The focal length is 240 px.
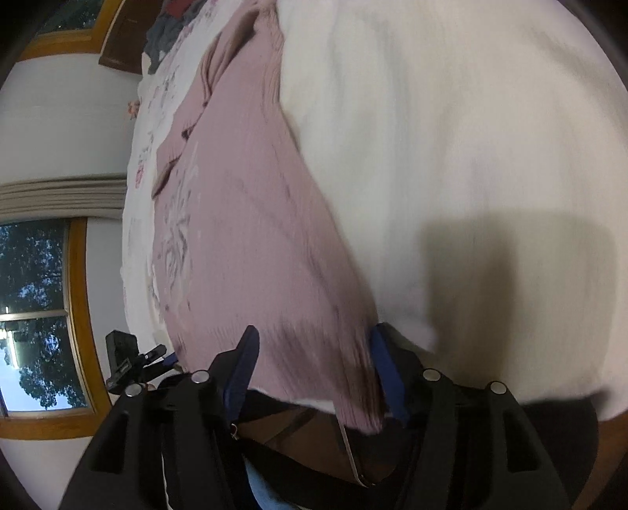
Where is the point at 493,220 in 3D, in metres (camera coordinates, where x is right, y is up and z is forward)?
(0.074, 0.019, 0.078)

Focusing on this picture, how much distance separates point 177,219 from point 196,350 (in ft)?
0.645

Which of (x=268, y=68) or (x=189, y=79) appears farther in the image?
(x=189, y=79)

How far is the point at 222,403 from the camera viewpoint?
64mm

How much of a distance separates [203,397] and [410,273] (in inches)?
3.91

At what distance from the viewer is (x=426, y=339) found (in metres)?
0.102

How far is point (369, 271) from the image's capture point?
122 millimetres

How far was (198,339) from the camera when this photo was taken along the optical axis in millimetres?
293

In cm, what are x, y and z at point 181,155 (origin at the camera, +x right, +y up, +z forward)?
(-21.6, 18.0, 31.6)

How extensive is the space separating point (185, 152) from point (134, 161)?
874mm

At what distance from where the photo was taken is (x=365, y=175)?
0.120 metres

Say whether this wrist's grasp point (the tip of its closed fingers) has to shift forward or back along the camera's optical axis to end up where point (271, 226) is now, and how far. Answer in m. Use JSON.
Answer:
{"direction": "forward", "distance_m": 0.035}

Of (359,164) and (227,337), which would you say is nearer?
(359,164)

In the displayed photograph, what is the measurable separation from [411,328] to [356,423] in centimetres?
8.3

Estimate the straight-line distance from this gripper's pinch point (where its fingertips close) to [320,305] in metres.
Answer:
0.018

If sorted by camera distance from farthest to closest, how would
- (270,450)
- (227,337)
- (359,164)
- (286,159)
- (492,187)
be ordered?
(270,450), (227,337), (286,159), (359,164), (492,187)

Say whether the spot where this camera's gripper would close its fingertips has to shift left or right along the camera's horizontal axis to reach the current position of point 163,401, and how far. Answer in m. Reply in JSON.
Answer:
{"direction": "left", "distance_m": 0.050}

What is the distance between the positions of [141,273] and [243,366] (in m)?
0.673

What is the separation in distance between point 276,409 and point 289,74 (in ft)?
2.072

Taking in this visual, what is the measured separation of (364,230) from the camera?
12.3 cm

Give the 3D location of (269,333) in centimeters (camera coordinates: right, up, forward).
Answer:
(-3.5, -5.2, 18.1)

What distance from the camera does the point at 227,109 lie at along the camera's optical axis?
0.658ft

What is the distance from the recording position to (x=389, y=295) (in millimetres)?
115

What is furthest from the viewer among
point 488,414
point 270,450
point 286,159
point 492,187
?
point 270,450

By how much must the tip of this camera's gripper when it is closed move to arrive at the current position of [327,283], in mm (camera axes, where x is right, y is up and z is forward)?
(6, 27, 7)

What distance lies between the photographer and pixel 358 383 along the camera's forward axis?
0.427 feet
